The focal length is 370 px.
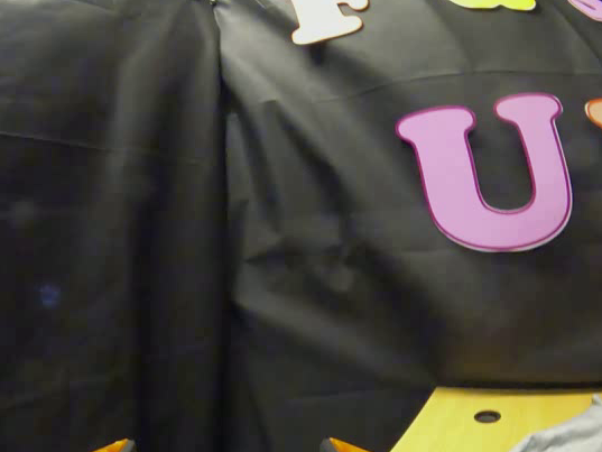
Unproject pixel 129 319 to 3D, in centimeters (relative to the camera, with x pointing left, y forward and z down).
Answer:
(23.5, 43.7, 14.2)

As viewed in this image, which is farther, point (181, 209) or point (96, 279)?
point (181, 209)

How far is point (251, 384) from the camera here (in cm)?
66.6

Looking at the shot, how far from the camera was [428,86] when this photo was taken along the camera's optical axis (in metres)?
0.671

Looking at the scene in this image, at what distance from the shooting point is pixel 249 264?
2.463ft

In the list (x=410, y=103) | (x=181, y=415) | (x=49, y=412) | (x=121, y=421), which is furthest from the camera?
(x=410, y=103)

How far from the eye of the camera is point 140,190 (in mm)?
504

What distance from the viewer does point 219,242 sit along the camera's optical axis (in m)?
0.672

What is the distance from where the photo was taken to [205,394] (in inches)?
21.17

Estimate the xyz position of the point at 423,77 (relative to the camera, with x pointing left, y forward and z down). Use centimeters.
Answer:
(-27.0, 67.6, -36.2)

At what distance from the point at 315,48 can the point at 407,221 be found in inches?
19.86

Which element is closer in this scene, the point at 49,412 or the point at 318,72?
the point at 49,412

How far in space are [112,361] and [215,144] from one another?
0.521m

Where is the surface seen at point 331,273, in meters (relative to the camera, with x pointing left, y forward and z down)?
(-0.063, 0.729, 0.107)

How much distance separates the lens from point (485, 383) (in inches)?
24.28

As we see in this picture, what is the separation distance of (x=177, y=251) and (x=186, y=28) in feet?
2.092

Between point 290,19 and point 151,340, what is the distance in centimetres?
90.3

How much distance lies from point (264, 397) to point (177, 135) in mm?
617

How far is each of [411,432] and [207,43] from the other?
107.1 centimetres

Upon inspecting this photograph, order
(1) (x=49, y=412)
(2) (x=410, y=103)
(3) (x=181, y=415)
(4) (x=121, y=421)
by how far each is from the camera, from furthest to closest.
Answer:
(2) (x=410, y=103) > (3) (x=181, y=415) > (4) (x=121, y=421) > (1) (x=49, y=412)

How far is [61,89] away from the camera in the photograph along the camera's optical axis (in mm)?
399

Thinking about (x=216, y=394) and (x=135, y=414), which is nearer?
(x=135, y=414)

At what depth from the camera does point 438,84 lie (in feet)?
2.168
